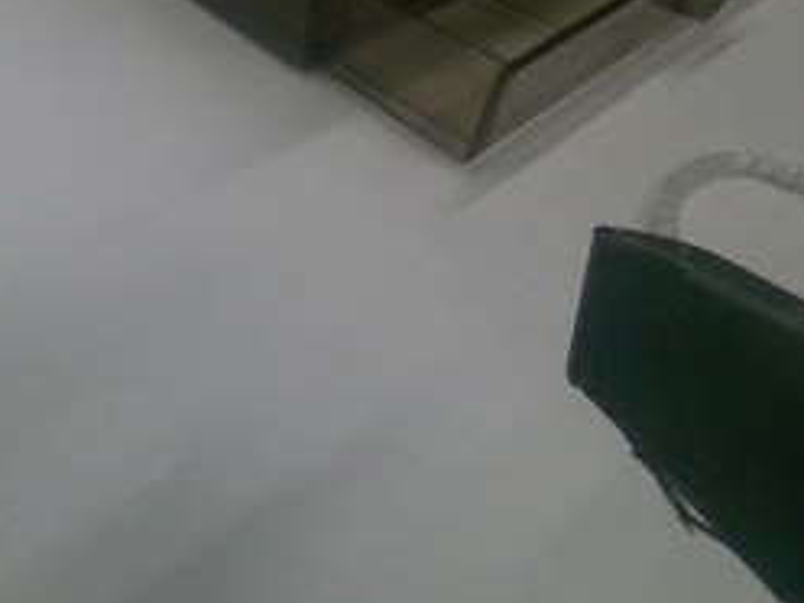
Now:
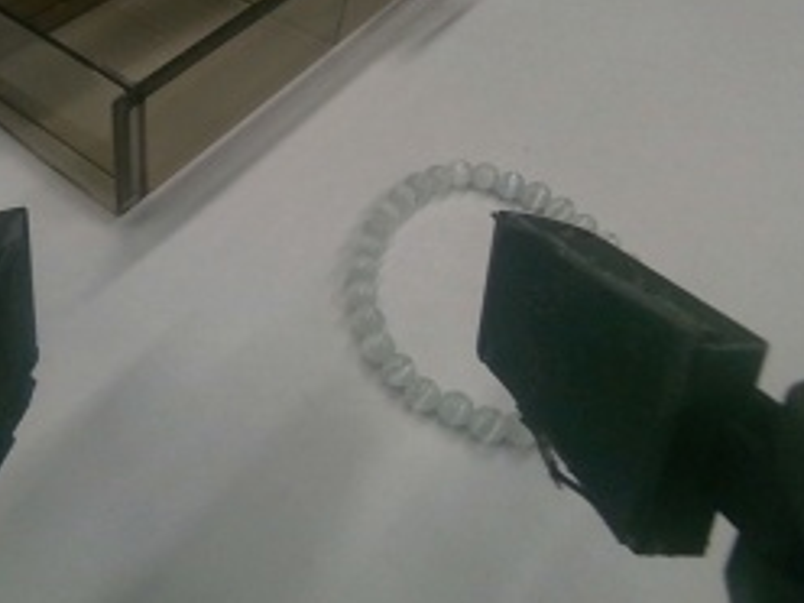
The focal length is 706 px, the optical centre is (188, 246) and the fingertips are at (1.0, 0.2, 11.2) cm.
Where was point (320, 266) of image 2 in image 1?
[627, 214]
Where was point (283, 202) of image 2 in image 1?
[591, 167]
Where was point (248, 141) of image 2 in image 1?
[555, 122]
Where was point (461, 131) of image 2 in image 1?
[737, 131]
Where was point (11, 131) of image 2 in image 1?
[372, 98]
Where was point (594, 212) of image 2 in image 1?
out of view
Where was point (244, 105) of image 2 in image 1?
[557, 94]
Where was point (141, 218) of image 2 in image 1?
[479, 167]
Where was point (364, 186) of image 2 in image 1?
[657, 162]
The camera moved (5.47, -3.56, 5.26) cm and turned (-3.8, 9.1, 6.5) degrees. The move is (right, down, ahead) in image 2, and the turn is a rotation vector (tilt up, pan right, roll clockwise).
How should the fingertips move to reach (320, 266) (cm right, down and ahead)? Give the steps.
Same point in image 1: (627, 214)
Lens distortion: small
Without the rotation = (627, 214) rotated by (3.8, -9.1, -6.5) degrees = (479, 131)
Parallax in x = 479 - 320 = 159 px
Pixels from centre = 479 - 188 = 291 px
Depth = (focal length * move right - pixels from centre * move ahead) / parallax = (706 * 5.47 - 291 * 5.26) / 159 = (3861.82 - 1530.66) / 159 = 2331.16 / 159 = 14.7 cm
Right of the camera = (x - centre x) * depth / focal length = (320 - 188) * 14.7 / 706 = 2.7 cm
Down from the camera = (y - centre y) * depth / focal length = (266 - 246) * 14.7 / 706 = 0.4 cm
From the fingertips = (right, down, depth) - fingertips = (2.7, 0.4, 14.7) - (1.0, 0.2, 11.2) = (1.7, 0.2, 3.5) cm
Between the fingers? no
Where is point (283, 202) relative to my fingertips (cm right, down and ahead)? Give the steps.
Same point in image 1: (591, 167)
Lens distortion: small
Without the rotation = (591, 167) rotated by (3.8, -9.1, -6.5) degrees = (444, 90)
Parallax in x = 444 - 283 = 161 px
Pixels from centre = 444 - 188 = 256 px
Depth = (focal length * move right - pixels from centre * move ahead) / parallax = (706 * 5.47 - 256 * 5.26) / 161 = (3861.82 - 1346.56) / 161 = 2515.26 / 161 = 15.6 cm
Right of the camera = (x - centre x) * depth / focal length = (283 - 188) * 15.6 / 706 = 2.1 cm
Down from the camera = (y - centre y) * depth / focal length = (202 - 246) * 15.6 / 706 = -1.0 cm
From the fingertips = (right, down, depth) - fingertips = (2.1, -1.0, 15.6) - (1.0, 0.2, 11.2) = (1.1, -1.2, 4.4) cm
Between the fingers? no
